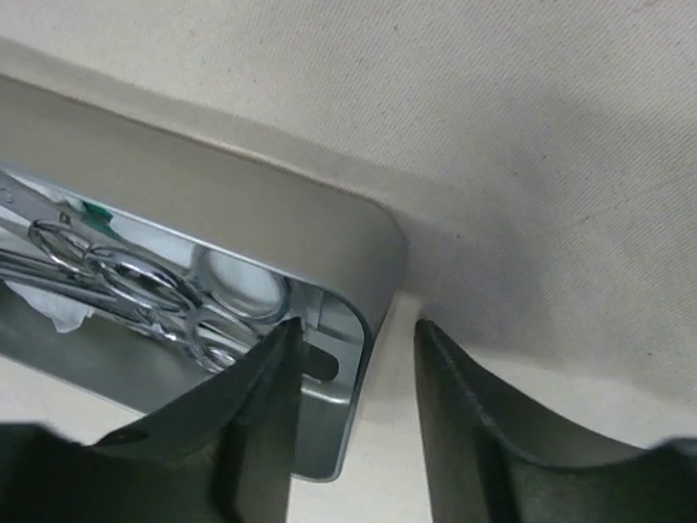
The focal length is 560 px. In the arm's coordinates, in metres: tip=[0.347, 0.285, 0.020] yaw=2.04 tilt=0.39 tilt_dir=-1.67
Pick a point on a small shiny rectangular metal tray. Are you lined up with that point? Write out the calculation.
Small shiny rectangular metal tray: at (204, 199)
Where the gripper would land: (359, 328)
Gap right in the picture ≈ -0.031 m
Gap up in the picture ≈ 0.044 m
Picture right, in the arm's axes = (cos(yaw), sin(yaw)) = (cos(2.04), sin(2.04)) = (-0.452, 0.892)
Picture up, in the arm's axes = (-sin(yaw), cos(yaw)) = (-0.892, -0.452)
Move = gap right × picture right + gap up × picture up = -0.031 × (-0.452, 0.892) + 0.044 × (-0.892, -0.452) = (-0.025, -0.048) m
New position = tip + move = (0.347, 0.285) + (-0.025, -0.048) = (0.322, 0.237) m
Length of the move = √((-0.025)² + (-0.048)²) = 0.054 m
Lined up (within 0.02 m)? 0.054 ≥ 0.02, so no
